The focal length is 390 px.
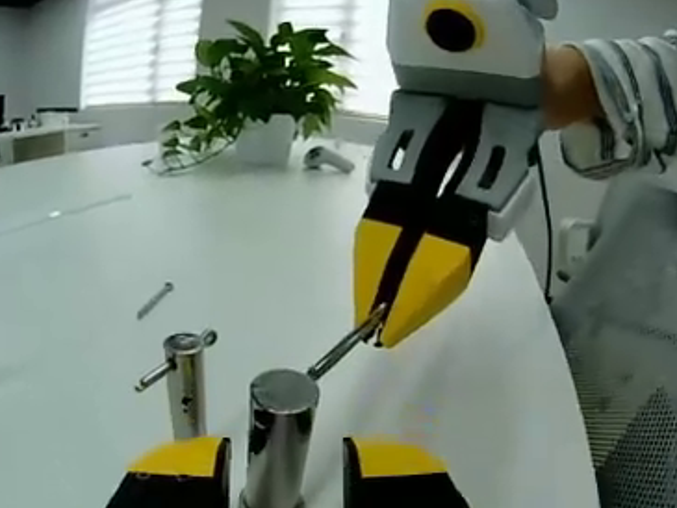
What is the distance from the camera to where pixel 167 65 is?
284.3 cm

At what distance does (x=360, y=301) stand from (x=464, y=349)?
5.69 inches

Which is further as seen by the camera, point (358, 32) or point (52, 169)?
point (358, 32)

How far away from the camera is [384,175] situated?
17.8cm

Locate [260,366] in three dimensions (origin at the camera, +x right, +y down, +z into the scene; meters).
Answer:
(-0.043, 0.064, 0.214)

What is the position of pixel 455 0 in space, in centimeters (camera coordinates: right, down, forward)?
(5.3, -10.5, 13.5)

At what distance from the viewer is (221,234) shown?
16.46 inches

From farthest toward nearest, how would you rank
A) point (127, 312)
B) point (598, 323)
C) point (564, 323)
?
point (564, 323) → point (598, 323) → point (127, 312)

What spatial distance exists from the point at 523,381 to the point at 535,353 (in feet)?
0.147

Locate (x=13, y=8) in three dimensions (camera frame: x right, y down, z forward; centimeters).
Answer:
(-413.8, -344.5, 309.8)

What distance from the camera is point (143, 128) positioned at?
10.051ft

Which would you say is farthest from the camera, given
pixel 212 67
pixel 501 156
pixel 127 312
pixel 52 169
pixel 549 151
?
pixel 549 151

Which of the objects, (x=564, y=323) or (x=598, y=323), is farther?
(x=564, y=323)

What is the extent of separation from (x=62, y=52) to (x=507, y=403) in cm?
500.4

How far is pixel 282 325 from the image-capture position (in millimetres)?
260

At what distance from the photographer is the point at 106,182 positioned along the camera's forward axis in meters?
0.605

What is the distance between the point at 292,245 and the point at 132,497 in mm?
355

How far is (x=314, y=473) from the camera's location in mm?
149

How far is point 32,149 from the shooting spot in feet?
8.941

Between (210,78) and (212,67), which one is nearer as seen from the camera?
(210,78)

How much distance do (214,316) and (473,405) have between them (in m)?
0.177

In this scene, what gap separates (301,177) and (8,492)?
78.7 cm

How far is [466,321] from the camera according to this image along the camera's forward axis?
30.2cm
